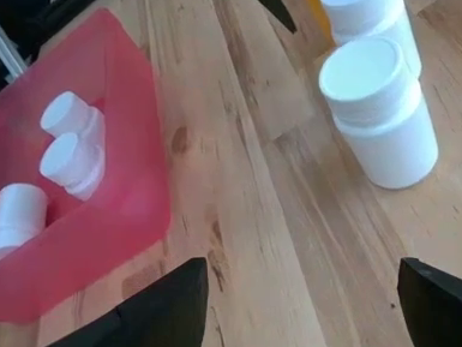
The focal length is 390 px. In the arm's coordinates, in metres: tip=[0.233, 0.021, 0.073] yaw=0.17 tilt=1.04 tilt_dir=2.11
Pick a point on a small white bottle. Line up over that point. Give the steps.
Small white bottle: pixel (367, 79)
Going straight down, the gripper lands at: (400, 339)
Offset right in the image: about 0.022 m (measured parallel to the ground, though from here the point appears left of the landing spot)
Offset up in the image: about 0.082 m
Image right, in the arm's axes = (cos(yaw), sin(yaw)) = (cos(0.17), sin(0.17)) = (0.986, 0.169)
Image up, in the arm's axes = (-sin(yaw), cos(yaw)) = (-0.169, 0.986)
Move = offset right * image right + offset up * image up = 0.022 * (0.986, 0.169) + 0.082 * (-0.169, 0.986) = (0.008, 0.085) m
Goal = tip + move = (0.233, 0.021) + (0.008, 0.085) = (0.241, 0.106) m
Distance to move = sqrt(0.008^2 + 0.085^2) = 0.085 m
Lined up already (within 0.02 m)? 0.085 >= 0.02, so no
